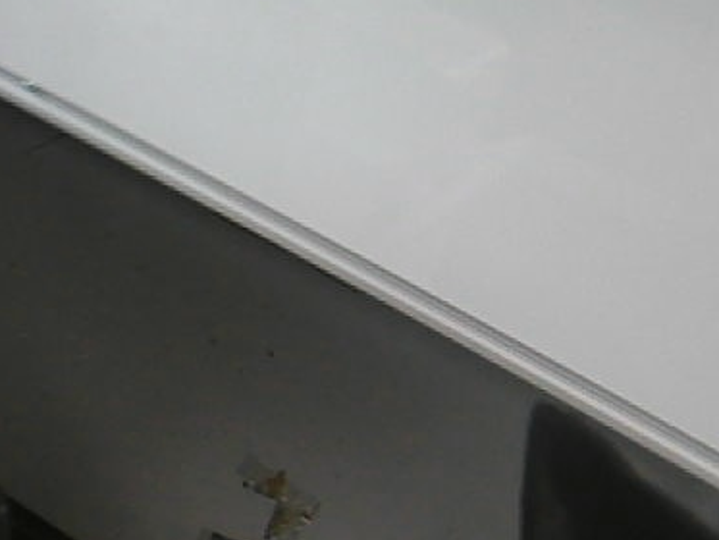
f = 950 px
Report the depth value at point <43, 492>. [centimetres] 102.0 cm
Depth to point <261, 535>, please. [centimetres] 102.7 cm
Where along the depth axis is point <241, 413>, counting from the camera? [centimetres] 106.3 cm
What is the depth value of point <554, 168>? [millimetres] 365 mm
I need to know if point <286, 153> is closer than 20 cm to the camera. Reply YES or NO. NO
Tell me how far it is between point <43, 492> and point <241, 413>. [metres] 0.234 m
